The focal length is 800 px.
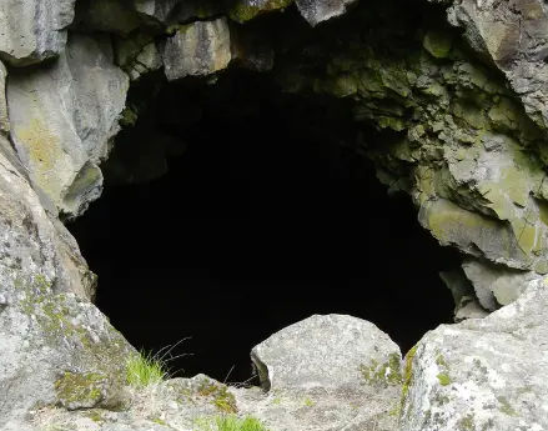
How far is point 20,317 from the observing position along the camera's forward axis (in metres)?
3.95

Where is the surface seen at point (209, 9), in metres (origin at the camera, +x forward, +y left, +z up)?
(8.61, 0.69, 2.18)

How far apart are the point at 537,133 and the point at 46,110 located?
5251 mm

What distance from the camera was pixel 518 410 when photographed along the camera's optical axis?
9.61ft

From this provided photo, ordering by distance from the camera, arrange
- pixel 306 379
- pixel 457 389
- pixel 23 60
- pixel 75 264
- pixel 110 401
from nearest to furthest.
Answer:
pixel 457 389
pixel 110 401
pixel 306 379
pixel 75 264
pixel 23 60

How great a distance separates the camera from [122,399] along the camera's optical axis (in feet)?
12.9

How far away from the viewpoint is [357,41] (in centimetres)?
940

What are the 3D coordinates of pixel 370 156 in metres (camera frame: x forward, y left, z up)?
(10.61, -1.28, 0.78)

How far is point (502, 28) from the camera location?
8436 millimetres

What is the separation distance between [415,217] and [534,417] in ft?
31.7

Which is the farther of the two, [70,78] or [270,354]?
[70,78]

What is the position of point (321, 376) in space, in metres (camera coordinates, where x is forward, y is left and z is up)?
(4.59, -0.28, -0.94)

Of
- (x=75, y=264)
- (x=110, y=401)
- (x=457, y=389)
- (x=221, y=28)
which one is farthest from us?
(x=221, y=28)

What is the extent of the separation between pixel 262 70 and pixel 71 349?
5.88m

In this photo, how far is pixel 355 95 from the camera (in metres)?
9.74

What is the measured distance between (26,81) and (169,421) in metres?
4.56

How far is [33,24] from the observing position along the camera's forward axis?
23.3ft

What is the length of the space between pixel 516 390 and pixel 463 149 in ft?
21.8

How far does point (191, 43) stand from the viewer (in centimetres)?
858

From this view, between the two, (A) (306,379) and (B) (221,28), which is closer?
(A) (306,379)

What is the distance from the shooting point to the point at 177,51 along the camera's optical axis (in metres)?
8.56

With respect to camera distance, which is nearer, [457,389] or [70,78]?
[457,389]

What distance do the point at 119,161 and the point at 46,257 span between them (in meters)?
5.26
